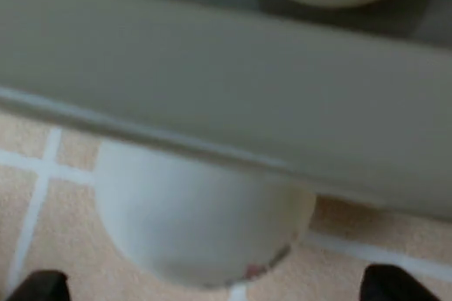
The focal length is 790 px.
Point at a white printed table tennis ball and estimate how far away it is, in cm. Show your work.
Pixel: (204, 221)
Opposite edges: (96, 201), (293, 245)
Apparent size = √((293 - 96)² + (245 - 201)²) = 202 px
Physical size ≈ 3.4 cm
Depth = focal length × physical size / apparent size = 790 × 3.4 / 202 = 13.3 cm
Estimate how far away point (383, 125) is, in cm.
7.0
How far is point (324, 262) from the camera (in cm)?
15.6
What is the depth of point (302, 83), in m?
0.072
